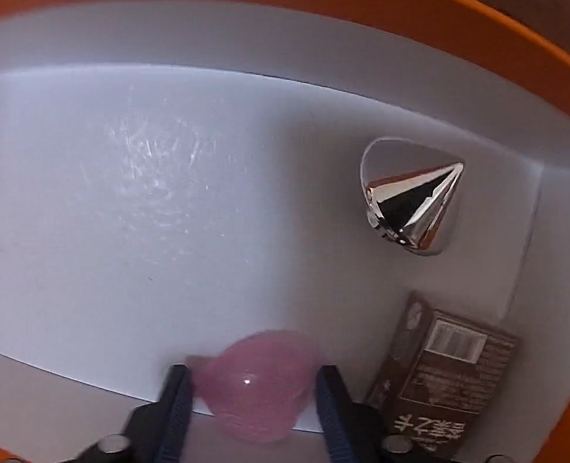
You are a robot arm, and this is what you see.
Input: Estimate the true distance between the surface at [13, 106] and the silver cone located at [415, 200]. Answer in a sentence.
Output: Measured point to point, the surface at [13, 106] and the silver cone located at [415, 200] are 13.7 cm apart.
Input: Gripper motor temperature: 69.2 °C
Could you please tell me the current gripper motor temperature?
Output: It is 69.2 °C.
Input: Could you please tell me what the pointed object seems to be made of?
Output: It seems to be made of shiny, polished metal or a metallic-coated material.
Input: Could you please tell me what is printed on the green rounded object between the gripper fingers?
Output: It's actually pink, with no visible print.
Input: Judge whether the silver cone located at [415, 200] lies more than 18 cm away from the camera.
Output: No.
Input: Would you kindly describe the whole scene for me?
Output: The view looks down into a pale container with an orange rim. Inside are a shiny pointed object, a small box with a barcode and a smooth, rounded item near two dark gripper fingers.
